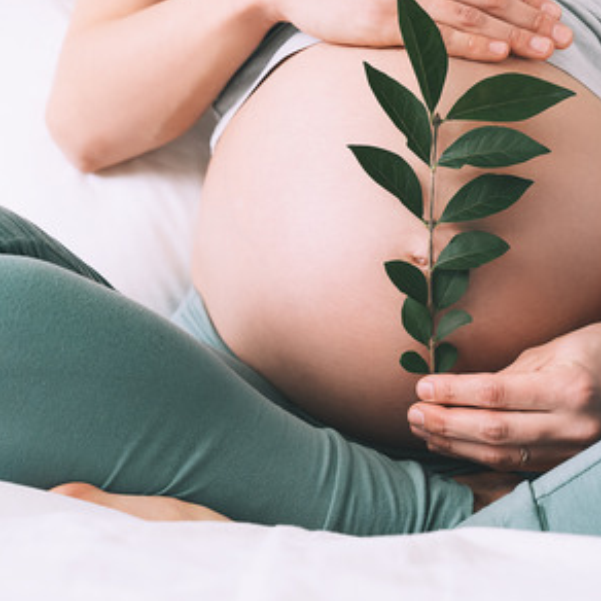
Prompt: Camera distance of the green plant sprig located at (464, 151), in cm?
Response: Its depth is about 82.3 centimeters.

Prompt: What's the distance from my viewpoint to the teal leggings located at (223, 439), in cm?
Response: 78.3 centimeters from the camera.

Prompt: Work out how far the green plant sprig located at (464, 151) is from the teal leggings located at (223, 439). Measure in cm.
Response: Approximately 22.3 centimeters.

